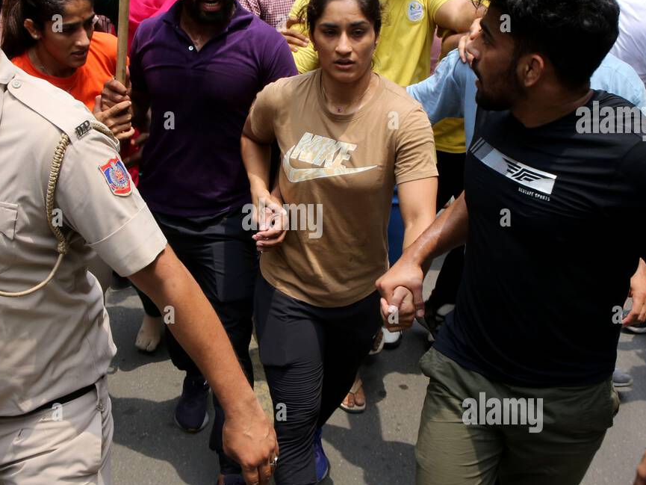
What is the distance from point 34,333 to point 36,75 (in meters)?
1.85

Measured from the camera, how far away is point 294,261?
3072 mm

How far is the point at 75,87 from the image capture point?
12.2 feet

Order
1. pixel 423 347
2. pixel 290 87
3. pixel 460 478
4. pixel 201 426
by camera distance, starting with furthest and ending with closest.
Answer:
pixel 423 347 > pixel 201 426 > pixel 290 87 > pixel 460 478

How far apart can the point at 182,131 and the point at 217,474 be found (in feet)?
5.03

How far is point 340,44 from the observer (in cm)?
296

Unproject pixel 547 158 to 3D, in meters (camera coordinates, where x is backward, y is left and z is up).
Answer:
(-2.30, -0.61, 0.23)

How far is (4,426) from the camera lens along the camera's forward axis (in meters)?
2.11

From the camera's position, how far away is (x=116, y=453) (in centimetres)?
383

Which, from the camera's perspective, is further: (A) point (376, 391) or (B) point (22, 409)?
(A) point (376, 391)

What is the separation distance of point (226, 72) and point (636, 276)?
178cm

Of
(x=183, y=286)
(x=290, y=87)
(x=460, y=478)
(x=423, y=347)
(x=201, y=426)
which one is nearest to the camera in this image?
(x=183, y=286)

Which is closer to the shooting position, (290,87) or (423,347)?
(290,87)

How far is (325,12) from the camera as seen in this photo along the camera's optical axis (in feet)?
9.94

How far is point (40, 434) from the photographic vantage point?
6.91 feet

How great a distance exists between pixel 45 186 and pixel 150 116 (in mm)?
1785

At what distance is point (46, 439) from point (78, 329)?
0.29 meters

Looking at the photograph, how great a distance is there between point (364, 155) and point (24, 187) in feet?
4.40

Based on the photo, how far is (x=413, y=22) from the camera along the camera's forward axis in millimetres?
4182

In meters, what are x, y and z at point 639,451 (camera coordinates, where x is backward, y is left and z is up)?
(-3.98, -1.48, -0.98)

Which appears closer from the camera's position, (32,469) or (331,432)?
(32,469)

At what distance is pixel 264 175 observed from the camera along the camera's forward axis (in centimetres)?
335

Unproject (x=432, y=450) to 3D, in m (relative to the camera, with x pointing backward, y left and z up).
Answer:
(-2.51, -0.33, -0.62)
